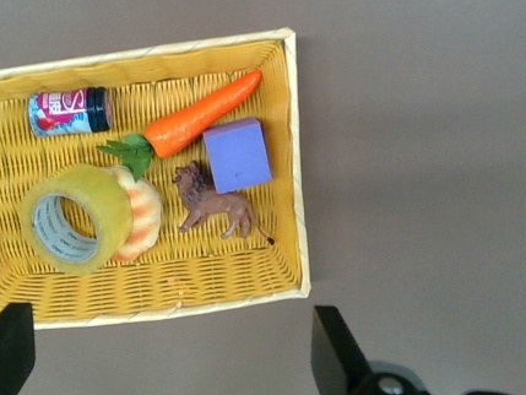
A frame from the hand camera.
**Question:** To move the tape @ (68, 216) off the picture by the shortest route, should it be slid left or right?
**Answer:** left

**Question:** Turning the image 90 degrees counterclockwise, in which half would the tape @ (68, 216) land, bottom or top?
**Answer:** bottom

